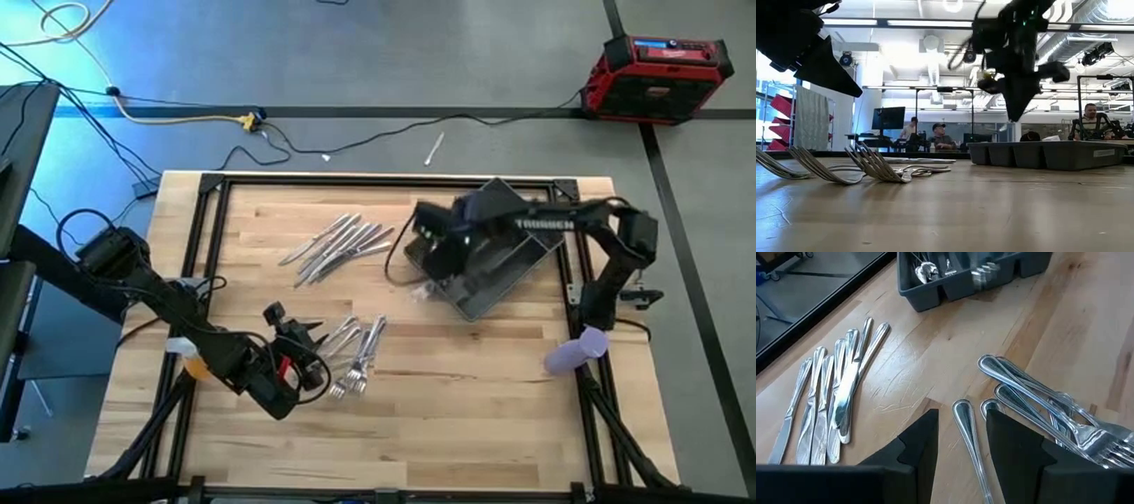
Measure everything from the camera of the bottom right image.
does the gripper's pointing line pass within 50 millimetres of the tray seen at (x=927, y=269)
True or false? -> False
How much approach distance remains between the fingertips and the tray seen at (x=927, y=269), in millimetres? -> 350 millimetres
